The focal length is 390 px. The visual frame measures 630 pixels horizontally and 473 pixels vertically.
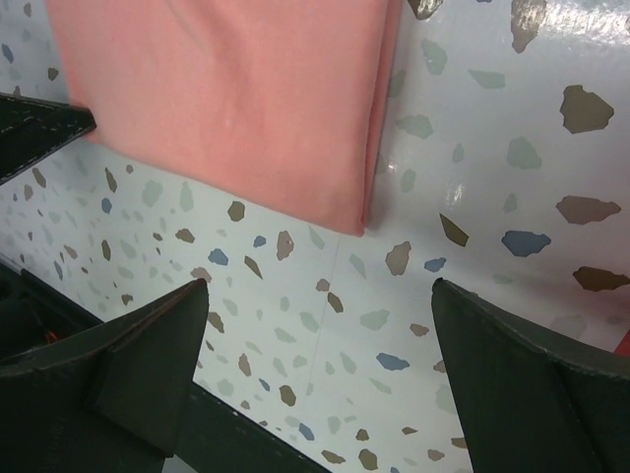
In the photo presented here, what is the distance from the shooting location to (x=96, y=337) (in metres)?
0.089

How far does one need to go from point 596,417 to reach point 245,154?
192mm

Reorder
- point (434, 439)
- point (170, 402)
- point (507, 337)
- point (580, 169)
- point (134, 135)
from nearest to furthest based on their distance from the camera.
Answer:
point (507, 337), point (170, 402), point (580, 169), point (434, 439), point (134, 135)

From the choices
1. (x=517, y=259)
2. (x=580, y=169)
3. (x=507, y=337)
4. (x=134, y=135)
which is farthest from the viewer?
(x=134, y=135)

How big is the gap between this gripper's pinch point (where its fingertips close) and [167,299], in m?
0.055

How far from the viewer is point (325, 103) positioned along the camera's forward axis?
18.8cm

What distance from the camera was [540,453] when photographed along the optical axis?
77mm

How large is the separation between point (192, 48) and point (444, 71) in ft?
0.453

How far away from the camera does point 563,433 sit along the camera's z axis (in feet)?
0.226

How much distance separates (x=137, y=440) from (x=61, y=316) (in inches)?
15.34

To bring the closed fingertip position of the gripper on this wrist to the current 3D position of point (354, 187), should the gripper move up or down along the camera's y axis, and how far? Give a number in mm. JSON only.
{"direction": "up", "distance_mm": 45}

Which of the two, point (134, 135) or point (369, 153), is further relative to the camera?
point (134, 135)

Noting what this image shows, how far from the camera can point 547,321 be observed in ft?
0.575

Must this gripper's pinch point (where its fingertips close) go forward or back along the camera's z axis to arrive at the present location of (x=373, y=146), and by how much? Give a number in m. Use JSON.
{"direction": "forward", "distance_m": 0.034}

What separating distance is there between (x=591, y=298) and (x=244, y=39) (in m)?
0.204

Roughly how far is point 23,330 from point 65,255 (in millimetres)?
103

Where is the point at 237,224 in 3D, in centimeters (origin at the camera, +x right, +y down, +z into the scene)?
(-5.5, -1.2, 24.9)

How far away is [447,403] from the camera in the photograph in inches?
8.54

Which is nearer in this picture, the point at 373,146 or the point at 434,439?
the point at 373,146

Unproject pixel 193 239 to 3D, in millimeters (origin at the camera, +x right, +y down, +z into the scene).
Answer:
(-92, -2, 276)

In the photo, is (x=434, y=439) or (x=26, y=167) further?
(x=26, y=167)

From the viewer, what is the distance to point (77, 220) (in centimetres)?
34.5

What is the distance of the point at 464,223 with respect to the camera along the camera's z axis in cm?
17.9

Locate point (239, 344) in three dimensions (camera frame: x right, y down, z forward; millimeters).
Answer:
(-62, 76, 290)

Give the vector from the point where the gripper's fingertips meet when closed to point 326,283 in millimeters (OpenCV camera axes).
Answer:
(3, 6, 81)

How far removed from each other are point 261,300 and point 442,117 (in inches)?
6.39

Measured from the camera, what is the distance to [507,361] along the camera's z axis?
0.090 metres
